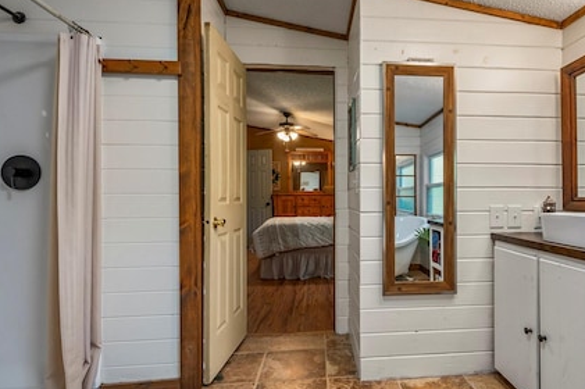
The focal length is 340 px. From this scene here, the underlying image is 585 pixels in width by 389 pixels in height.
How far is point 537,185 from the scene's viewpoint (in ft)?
6.11

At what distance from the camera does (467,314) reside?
1910 millimetres

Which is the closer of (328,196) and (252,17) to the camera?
(252,17)

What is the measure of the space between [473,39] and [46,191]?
2484 millimetres

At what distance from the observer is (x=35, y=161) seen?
203 cm

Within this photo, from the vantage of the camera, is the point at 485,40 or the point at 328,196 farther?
the point at 328,196

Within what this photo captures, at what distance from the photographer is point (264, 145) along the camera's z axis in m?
7.56

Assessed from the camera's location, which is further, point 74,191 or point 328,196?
point 328,196

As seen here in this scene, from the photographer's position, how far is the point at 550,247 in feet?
4.45

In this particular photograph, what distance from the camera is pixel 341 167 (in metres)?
2.70

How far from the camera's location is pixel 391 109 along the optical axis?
1893 mm

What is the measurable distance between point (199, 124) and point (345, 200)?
1197 mm

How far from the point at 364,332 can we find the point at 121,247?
1.40m

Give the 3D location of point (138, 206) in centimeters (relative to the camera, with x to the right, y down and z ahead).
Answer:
(-79, 6, 202)

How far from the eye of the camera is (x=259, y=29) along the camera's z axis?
269cm

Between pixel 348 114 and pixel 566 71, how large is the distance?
4.75 ft

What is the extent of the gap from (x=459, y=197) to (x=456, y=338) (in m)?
0.83

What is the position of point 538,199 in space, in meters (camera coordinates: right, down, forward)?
(1.50, 0.03, 1.86)

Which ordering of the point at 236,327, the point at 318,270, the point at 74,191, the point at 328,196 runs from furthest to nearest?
the point at 328,196 > the point at 318,270 > the point at 236,327 > the point at 74,191

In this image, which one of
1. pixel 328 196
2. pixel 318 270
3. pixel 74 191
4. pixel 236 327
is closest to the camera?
pixel 74 191

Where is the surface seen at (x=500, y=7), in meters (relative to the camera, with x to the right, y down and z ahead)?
(1.24, -1.11, 1.85)

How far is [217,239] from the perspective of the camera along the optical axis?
2.17m

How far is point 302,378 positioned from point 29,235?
1.63 meters
